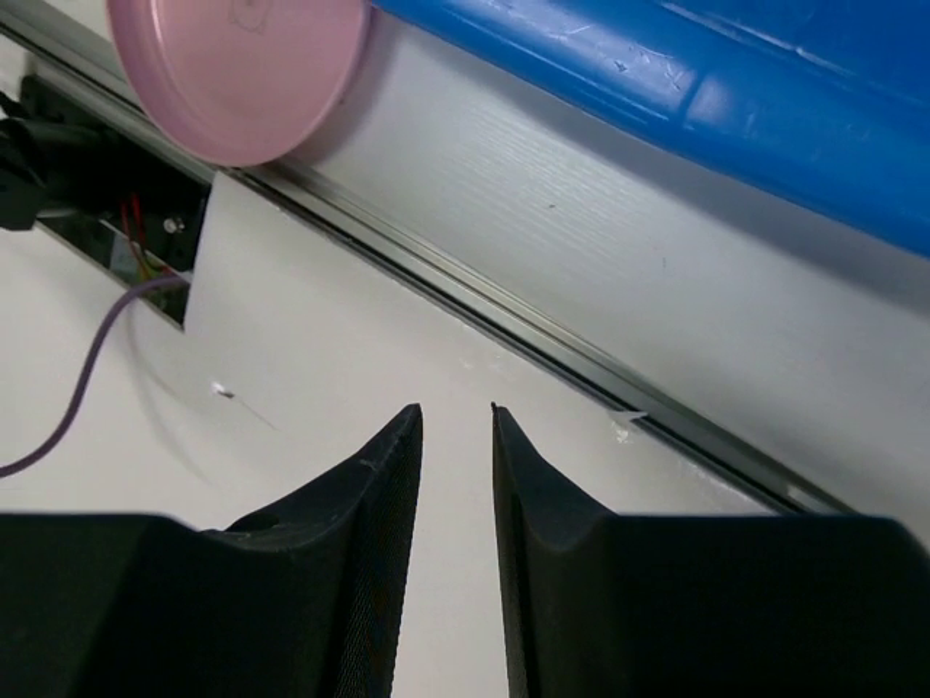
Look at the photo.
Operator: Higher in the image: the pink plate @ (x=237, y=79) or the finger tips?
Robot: the pink plate @ (x=237, y=79)
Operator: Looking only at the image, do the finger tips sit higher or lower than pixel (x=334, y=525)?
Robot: higher
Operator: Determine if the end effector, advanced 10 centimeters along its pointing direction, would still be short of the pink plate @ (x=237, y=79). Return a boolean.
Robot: true
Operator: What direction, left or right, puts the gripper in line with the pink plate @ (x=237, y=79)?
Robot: left
